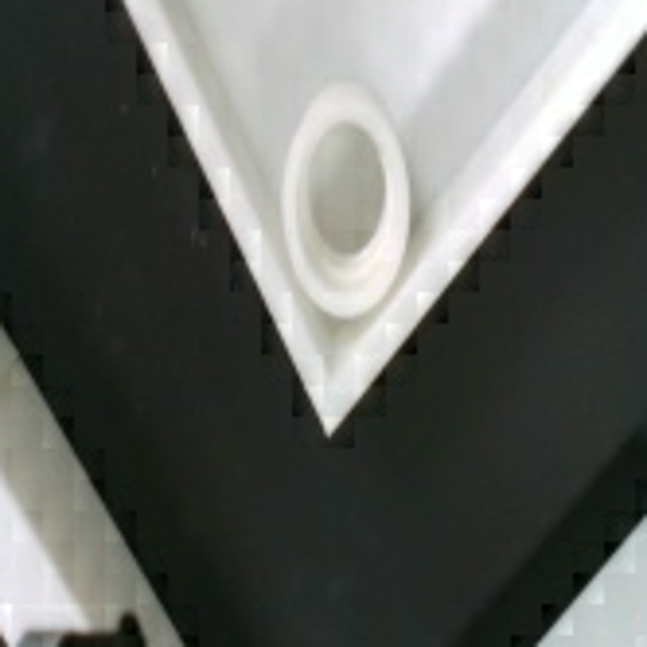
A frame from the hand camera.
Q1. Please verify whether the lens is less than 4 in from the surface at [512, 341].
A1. nope

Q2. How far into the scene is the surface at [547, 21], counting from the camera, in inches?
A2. about 6.9 in

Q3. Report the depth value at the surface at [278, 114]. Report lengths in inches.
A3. about 7.1 in

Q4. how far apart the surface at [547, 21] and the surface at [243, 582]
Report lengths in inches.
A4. about 5.4 in

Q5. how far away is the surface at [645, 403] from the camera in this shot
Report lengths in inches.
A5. about 7.6 in

